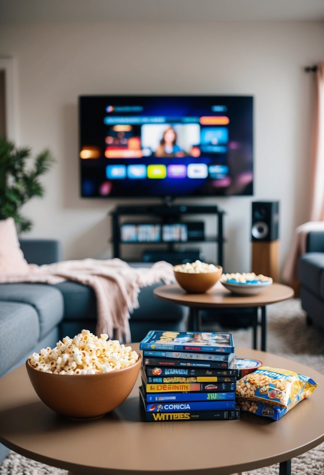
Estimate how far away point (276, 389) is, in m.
0.971
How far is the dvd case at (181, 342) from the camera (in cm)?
100.5
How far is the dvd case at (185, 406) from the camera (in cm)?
93.6
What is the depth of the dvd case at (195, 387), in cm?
94.1
